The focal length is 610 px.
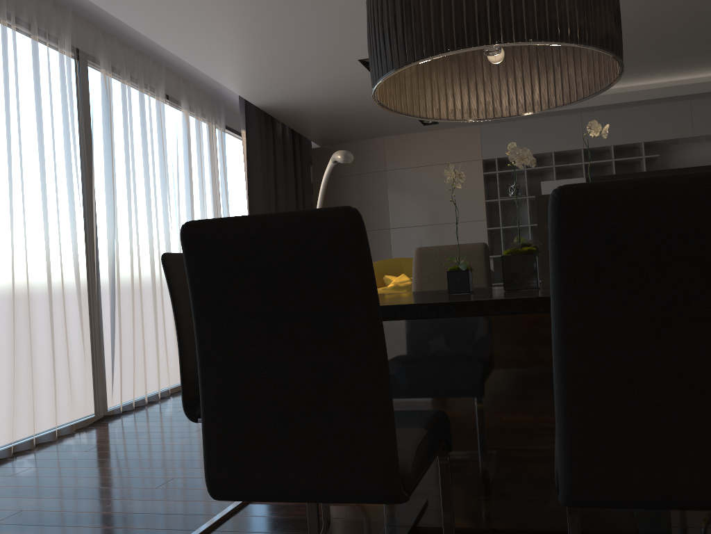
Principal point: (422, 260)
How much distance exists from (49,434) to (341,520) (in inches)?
92.9

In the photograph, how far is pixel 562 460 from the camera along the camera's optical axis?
107cm

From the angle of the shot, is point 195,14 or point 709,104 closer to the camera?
point 195,14

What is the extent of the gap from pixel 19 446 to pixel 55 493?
0.96 metres

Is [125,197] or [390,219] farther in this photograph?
[390,219]

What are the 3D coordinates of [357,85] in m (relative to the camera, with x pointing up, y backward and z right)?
(1.52, -5.30, -0.56)

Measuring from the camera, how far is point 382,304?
5.16ft

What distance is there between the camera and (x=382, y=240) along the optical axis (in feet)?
24.0

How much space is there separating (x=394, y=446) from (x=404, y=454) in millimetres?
108

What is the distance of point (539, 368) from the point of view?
1903 millimetres

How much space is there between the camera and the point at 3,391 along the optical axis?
325 cm

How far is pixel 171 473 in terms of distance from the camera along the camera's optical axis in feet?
9.15

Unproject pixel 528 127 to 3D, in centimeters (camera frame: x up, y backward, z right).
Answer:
(151, -693, 120)

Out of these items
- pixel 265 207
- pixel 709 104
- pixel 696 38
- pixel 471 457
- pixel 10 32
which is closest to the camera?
pixel 471 457

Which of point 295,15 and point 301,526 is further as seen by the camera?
point 295,15

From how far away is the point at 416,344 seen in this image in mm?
1993

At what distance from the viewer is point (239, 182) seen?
6.62 meters

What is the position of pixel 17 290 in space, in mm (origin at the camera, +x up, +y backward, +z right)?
(-164, -3414, -2268)

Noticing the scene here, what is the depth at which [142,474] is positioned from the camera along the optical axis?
2.81 meters

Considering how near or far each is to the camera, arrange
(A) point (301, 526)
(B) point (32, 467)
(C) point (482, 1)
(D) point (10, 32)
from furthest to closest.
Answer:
(D) point (10, 32)
(B) point (32, 467)
(A) point (301, 526)
(C) point (482, 1)

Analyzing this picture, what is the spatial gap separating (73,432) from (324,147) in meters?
4.70

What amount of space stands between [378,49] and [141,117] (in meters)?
3.52

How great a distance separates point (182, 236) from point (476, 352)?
106 centimetres
